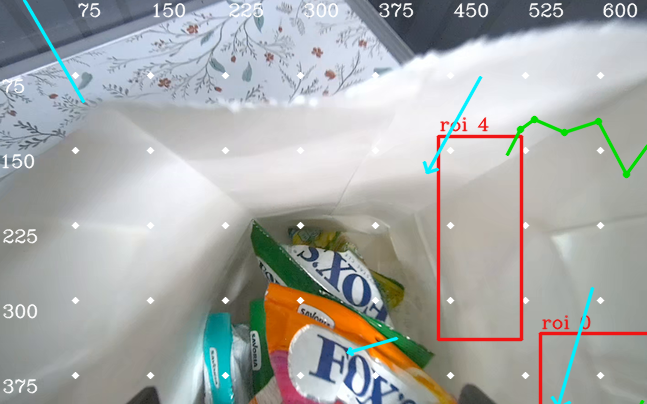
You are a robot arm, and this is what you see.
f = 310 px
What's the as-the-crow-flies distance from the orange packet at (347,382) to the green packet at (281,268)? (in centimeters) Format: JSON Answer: {"answer_cm": 7.9}
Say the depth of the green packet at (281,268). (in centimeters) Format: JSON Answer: {"answer_cm": 20.0}
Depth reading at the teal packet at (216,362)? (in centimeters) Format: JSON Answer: {"answer_cm": 18.7}
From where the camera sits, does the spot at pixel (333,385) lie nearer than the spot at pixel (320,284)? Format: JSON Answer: {"answer": true}
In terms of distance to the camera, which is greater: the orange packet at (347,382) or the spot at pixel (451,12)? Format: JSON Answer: {"answer": "spot at pixel (451,12)"}
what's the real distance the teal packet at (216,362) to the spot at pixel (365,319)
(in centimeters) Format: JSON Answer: {"answer_cm": 9.8}
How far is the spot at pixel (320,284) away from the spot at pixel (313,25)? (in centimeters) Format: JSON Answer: {"answer_cm": 41.3}
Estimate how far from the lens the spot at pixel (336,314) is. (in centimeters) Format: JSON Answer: {"answer_cm": 17.0}
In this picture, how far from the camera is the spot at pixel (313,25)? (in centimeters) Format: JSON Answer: {"answer_cm": 48.2}
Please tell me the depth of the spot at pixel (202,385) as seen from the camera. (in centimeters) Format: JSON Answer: {"answer_cm": 19.2}
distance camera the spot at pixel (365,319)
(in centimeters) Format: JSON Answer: {"answer_cm": 17.7}
